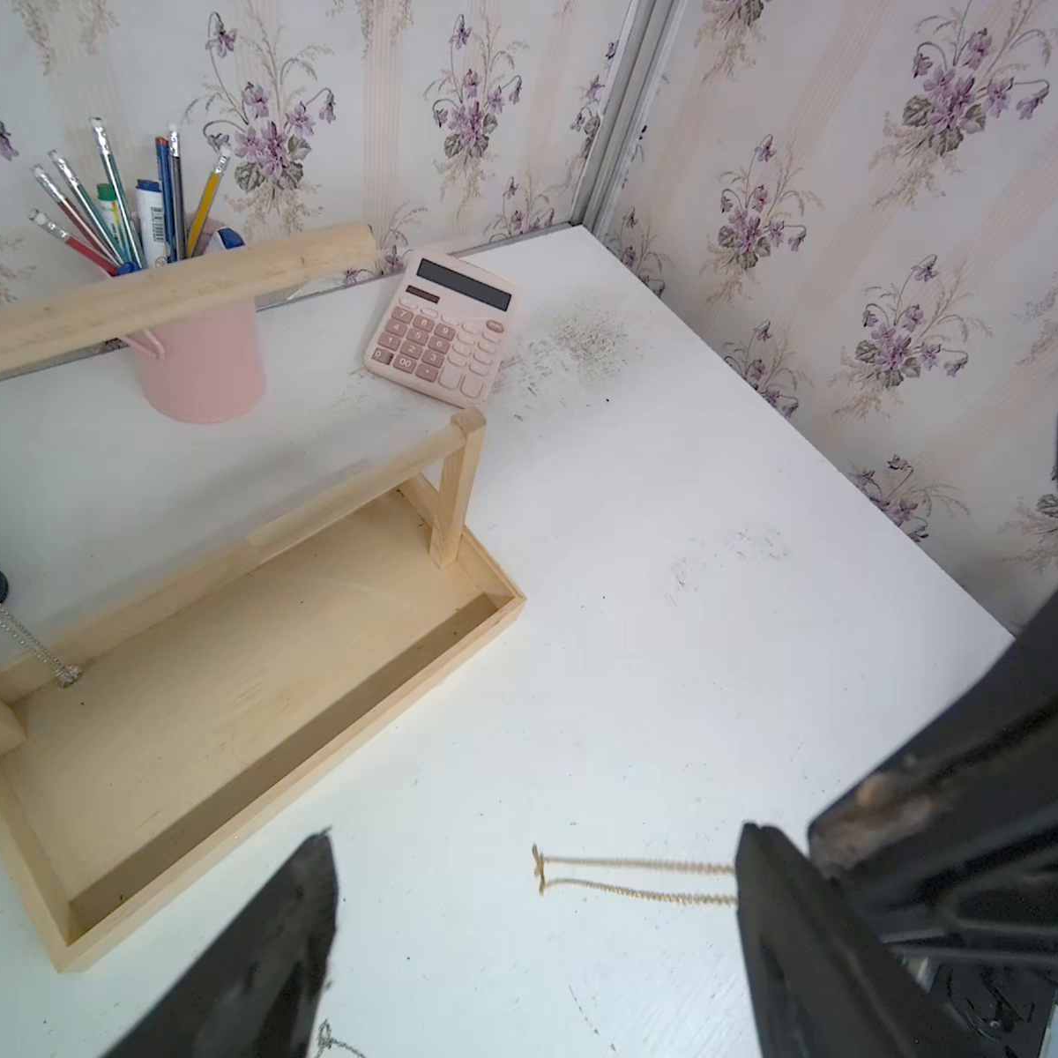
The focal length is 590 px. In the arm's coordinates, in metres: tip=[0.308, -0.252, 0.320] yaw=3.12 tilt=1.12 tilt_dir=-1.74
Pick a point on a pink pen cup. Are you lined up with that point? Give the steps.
Pink pen cup: at (197, 354)
Where the gripper would land if it went straight down: (391, 952)
Offset right in the image: about -0.192 m
Offset up in the image: about 0.329 m
Image right, in the arm's axes = (cos(yaw), sin(yaw)) = (cos(3.12), sin(3.12)) = (-1.000, 0.022)
Image up, in the arm's axes = (-sin(yaw), cos(yaw)) = (-0.022, -1.000)
Move = offset right * image right + offset up * image up = -0.192 * (-1.000, 0.022) + 0.329 * (-0.022, -1.000) = (0.185, -0.333) m
Target = tip + move = (0.308, -0.252) + (0.185, -0.333) = (0.493, -0.585) m
Distance to move = sqrt(0.185^2 + (-0.333)^2) = 0.381 m
Lined up (within 0.02 m)? 0.381 >= 0.02, so no
